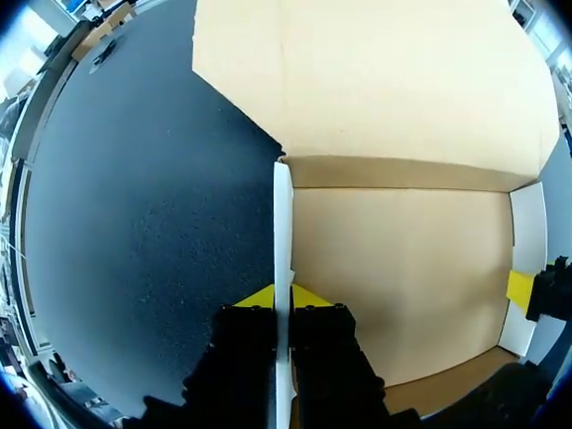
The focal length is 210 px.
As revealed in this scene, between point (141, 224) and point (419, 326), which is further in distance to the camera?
point (141, 224)

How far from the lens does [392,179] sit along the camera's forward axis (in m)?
0.101

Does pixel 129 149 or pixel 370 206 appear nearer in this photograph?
pixel 370 206

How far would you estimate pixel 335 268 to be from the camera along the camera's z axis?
10.7cm

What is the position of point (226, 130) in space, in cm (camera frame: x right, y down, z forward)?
(-3.8, -5.4, 12.4)

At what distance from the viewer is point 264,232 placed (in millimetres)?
113

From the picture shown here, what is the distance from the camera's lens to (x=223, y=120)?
0.125m

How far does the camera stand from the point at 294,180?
109 mm

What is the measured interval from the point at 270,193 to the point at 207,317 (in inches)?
3.31

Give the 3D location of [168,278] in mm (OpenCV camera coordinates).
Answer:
(-76, 42, 116)

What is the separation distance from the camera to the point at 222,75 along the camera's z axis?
0.065 metres

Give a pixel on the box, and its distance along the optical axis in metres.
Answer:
(391,66), 0.055 metres

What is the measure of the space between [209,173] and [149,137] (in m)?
0.071

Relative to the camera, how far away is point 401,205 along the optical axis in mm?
106

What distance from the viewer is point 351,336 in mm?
62

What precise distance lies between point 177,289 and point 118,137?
0.148 metres

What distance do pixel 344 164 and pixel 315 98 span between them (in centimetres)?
3.7
